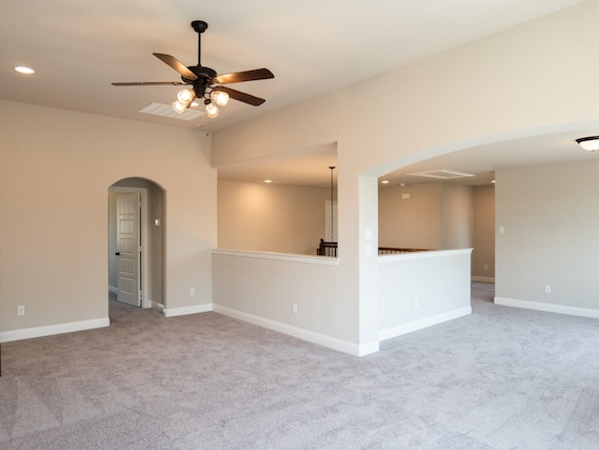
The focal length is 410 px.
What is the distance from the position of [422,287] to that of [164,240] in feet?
12.7

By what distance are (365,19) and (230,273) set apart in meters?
4.26

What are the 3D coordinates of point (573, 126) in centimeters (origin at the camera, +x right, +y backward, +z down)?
(199, -306, -71)

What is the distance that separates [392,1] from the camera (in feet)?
9.44

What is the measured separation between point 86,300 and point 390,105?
464 cm

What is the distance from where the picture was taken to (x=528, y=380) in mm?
3753

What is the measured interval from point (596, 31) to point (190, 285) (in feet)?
18.7

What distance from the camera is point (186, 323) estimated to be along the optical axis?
19.3 feet

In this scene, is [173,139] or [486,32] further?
[173,139]

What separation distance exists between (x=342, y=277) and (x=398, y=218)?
6386 millimetres

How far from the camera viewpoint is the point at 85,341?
4.91 metres

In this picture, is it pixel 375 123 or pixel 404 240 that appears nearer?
pixel 375 123

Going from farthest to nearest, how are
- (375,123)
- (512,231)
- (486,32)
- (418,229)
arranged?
(418,229)
(512,231)
(375,123)
(486,32)

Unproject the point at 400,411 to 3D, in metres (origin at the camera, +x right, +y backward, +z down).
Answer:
(0.75, -3.09, 1.39)

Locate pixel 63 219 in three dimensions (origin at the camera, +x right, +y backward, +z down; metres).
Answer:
(-3.13, -5.39, -0.07)

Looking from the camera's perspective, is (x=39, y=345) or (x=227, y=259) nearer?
(x=39, y=345)

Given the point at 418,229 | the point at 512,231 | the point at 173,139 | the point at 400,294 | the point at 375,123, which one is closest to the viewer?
the point at 375,123

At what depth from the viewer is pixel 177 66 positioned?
282 cm

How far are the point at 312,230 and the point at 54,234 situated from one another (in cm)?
641

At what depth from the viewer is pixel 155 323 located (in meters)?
5.89

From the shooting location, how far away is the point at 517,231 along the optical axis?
24.4 feet

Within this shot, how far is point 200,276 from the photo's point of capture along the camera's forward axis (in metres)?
6.63

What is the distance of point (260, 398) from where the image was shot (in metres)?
3.30
